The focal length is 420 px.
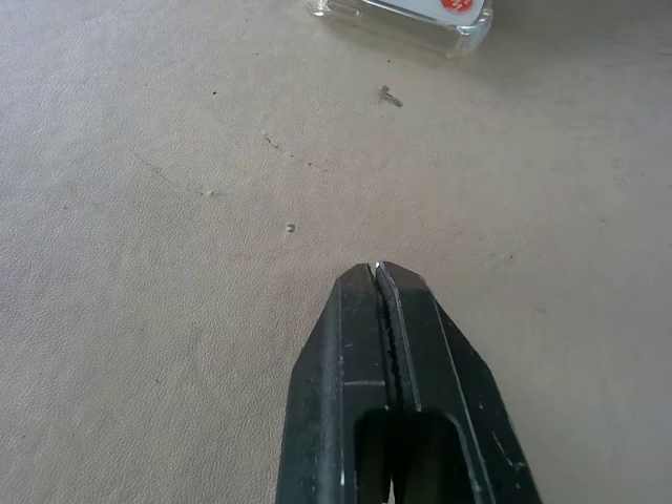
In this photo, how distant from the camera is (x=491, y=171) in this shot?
0.451ft

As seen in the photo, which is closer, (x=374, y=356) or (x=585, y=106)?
(x=374, y=356)

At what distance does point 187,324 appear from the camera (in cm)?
10.0

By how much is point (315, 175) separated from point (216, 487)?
0.282 ft

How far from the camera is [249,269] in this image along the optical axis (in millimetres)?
109

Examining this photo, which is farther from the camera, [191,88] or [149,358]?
[191,88]

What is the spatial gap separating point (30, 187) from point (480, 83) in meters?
0.14

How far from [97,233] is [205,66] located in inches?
2.34

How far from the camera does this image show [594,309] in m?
0.12

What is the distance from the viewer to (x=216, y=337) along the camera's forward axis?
0.10 meters

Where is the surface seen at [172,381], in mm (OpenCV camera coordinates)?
(-37, 29, 94)

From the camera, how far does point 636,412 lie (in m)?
0.11

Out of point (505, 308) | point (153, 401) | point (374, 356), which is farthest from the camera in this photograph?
point (505, 308)

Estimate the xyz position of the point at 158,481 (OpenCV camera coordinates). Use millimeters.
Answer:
(-37, 47, 84)

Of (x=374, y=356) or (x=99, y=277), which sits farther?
(x=99, y=277)

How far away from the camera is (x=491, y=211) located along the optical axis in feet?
0.42

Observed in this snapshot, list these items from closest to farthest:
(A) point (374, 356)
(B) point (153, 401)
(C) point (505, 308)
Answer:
1. (A) point (374, 356)
2. (B) point (153, 401)
3. (C) point (505, 308)

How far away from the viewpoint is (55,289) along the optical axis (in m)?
0.10

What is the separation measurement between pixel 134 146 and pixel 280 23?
0.215 ft

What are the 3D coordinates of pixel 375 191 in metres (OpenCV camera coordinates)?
(0.012, -0.019, 0.126)

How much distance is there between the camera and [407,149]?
0.14m

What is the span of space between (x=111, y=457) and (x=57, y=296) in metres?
0.04

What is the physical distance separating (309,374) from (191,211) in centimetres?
7.1
